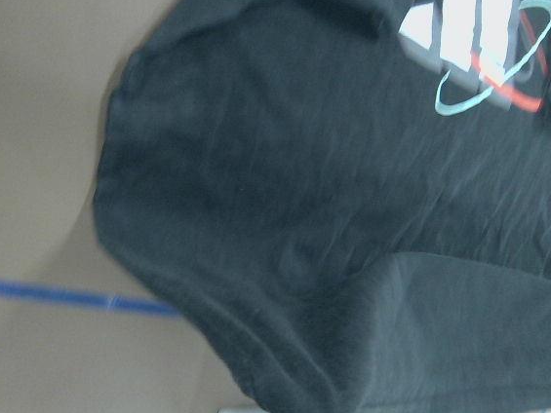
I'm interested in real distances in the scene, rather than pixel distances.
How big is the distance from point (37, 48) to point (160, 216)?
12.5 centimetres

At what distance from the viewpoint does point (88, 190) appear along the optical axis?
29.5cm

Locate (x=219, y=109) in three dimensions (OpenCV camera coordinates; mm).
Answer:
(-39, -67, 317)

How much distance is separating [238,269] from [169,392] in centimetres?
11.3

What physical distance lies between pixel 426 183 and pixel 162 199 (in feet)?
0.80

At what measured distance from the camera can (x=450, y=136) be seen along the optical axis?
0.42 m

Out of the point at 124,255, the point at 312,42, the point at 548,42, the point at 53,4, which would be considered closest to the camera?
the point at 53,4

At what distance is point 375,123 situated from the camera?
37.7 centimetres

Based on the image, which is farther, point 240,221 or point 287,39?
point 240,221

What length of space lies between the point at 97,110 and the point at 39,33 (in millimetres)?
51

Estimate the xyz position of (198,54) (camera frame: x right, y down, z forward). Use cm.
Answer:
(-5.1, -10.0, 30.2)

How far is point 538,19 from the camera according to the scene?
16.94 inches

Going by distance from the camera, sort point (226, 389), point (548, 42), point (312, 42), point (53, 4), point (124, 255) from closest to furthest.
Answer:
1. point (53, 4)
2. point (124, 255)
3. point (312, 42)
4. point (226, 389)
5. point (548, 42)

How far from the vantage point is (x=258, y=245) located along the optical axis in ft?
1.17

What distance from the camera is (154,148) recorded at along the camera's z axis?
306 millimetres

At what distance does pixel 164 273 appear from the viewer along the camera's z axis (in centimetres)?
32.3

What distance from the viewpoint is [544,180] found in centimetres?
49.7

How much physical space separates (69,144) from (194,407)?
22.8 centimetres

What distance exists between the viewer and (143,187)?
30.8cm

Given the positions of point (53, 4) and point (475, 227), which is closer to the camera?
point (53, 4)

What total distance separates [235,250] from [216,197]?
4.5cm

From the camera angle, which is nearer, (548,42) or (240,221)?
(240,221)

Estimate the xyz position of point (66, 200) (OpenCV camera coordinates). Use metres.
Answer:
(-0.132, -0.004, 0.290)
